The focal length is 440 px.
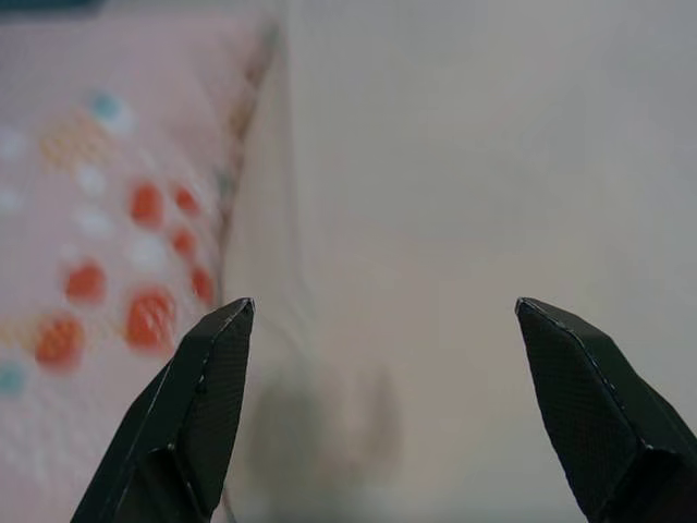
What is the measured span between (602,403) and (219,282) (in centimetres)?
36.8

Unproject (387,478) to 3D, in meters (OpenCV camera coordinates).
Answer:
(0.026, 0.158, 0.313)

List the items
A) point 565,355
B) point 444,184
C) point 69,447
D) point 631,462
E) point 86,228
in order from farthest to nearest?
point 444,184
point 86,228
point 69,447
point 565,355
point 631,462

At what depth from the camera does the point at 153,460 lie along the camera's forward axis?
66 millimetres

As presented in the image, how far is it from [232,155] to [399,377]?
288mm

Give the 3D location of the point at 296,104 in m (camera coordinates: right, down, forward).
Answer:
(-0.058, -0.166, 0.476)

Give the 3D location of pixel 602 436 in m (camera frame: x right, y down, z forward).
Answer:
(0.043, 0.031, 0.075)

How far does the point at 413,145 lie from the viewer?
419 mm

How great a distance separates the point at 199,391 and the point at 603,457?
70mm

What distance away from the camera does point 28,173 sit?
31.6 cm

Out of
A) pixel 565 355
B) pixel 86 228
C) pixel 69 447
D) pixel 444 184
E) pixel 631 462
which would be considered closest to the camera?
pixel 631 462

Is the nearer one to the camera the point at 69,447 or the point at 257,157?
the point at 69,447

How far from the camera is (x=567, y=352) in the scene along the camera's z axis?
0.286 ft

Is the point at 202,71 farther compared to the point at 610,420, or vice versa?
the point at 202,71

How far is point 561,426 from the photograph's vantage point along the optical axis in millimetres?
90

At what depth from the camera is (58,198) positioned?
0.318 m

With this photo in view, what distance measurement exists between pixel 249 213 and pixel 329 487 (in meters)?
0.252

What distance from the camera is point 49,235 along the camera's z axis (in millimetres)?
305

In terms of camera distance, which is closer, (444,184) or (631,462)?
(631,462)

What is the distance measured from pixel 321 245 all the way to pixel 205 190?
14.2 centimetres

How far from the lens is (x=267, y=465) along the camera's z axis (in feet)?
1.094

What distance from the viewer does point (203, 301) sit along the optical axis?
1.215 feet

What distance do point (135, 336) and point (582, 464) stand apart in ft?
0.996
